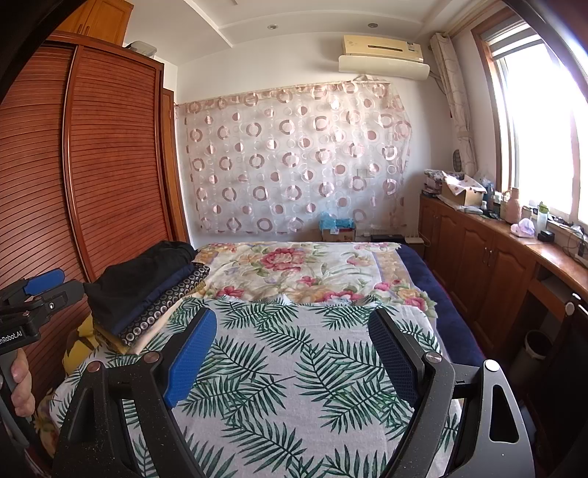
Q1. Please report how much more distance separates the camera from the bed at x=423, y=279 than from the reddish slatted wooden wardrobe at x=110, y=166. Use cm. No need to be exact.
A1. 25

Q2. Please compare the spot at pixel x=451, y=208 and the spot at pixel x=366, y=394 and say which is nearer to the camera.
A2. spot at pixel x=366, y=394

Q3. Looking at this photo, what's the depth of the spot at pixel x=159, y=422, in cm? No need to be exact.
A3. 4

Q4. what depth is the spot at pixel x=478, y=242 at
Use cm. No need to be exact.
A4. 106

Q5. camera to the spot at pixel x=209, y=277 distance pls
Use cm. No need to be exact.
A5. 116

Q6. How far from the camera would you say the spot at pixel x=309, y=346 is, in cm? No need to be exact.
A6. 38

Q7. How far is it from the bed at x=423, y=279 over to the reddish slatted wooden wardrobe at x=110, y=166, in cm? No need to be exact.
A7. 162

